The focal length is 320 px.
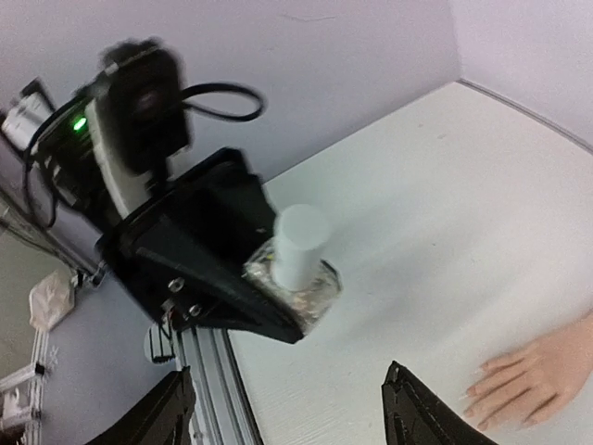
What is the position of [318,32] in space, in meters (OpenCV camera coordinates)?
(0.055, -0.365, 0.538)

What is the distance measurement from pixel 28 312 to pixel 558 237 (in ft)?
4.072

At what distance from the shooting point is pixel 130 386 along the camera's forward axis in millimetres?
447

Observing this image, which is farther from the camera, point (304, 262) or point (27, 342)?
point (27, 342)

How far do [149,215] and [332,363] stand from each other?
0.314 m

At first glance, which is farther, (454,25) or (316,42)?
(454,25)

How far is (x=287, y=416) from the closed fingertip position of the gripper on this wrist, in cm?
31.3

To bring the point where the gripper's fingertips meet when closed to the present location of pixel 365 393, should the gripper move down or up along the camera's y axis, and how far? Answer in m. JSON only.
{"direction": "down", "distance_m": 0.149}

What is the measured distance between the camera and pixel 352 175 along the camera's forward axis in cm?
58.6

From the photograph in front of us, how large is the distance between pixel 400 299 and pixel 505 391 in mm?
183

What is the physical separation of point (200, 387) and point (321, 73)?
23.59 inches

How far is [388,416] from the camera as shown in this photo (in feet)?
0.276

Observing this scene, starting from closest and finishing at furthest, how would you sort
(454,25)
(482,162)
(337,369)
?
(337,369) < (482,162) < (454,25)

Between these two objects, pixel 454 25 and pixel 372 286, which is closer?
pixel 372 286

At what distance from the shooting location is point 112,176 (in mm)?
136

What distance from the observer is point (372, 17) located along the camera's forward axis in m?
0.545

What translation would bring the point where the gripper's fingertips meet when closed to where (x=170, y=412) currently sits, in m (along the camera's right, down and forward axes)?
(-0.034, 0.000, -0.022)

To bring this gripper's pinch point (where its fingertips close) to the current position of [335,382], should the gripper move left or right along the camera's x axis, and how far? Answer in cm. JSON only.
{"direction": "right", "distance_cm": 5.4}

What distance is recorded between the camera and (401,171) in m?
0.544

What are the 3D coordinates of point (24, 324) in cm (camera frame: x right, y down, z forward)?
(-76.6, 29.0, 66.9)

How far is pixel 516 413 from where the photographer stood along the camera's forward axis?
0.228 m

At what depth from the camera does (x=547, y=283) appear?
315 millimetres

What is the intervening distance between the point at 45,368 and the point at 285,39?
0.894 m

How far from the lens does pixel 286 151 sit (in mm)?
678

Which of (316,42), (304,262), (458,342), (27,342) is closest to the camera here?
(304,262)

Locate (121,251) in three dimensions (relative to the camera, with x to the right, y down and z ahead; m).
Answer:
(-0.081, 0.014, 0.140)
